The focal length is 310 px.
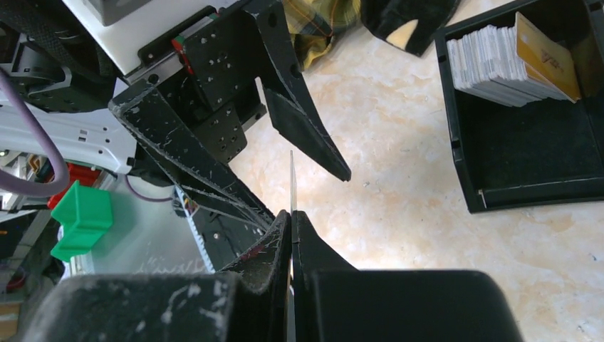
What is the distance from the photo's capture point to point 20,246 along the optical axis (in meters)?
2.400

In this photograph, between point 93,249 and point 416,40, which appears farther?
point 93,249

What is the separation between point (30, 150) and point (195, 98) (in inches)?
13.81

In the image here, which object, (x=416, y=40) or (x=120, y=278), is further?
(x=416, y=40)

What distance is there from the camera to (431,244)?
34.0 cm

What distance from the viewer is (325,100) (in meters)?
0.467

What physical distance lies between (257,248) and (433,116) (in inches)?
13.20

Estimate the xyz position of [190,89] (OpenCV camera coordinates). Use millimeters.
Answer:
(-66, -49, 181)

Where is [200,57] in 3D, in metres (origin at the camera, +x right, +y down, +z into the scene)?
(-0.055, -0.062, 0.165)

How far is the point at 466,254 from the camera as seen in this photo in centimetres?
31.8

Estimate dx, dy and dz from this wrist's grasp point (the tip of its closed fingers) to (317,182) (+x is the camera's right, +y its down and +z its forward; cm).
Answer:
(2.6, -0.7, 29.5)

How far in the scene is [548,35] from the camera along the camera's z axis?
29.2 centimetres

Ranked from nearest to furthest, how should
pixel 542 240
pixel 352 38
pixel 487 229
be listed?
pixel 542 240 < pixel 487 229 < pixel 352 38

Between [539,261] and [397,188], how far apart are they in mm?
154

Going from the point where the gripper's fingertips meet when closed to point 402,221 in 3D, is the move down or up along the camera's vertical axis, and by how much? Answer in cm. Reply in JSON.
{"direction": "down", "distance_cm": 3.7}

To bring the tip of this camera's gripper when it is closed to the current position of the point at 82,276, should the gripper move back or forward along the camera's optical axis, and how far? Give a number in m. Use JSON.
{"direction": "back", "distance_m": 0.115}

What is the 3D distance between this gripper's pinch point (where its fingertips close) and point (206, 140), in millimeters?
91

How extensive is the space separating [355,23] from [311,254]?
1.380 feet

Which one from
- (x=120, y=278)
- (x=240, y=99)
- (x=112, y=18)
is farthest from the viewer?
(x=240, y=99)

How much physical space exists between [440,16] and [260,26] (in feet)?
1.036

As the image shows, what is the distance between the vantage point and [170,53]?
6.42 inches

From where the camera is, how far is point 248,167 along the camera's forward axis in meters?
0.532

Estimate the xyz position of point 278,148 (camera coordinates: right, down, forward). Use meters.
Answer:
(-0.039, -0.040, 0.503)

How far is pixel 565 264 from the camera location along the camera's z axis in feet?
0.896

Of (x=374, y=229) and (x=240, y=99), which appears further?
(x=374, y=229)

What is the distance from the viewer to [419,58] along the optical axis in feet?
1.295

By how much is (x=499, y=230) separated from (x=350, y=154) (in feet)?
0.638
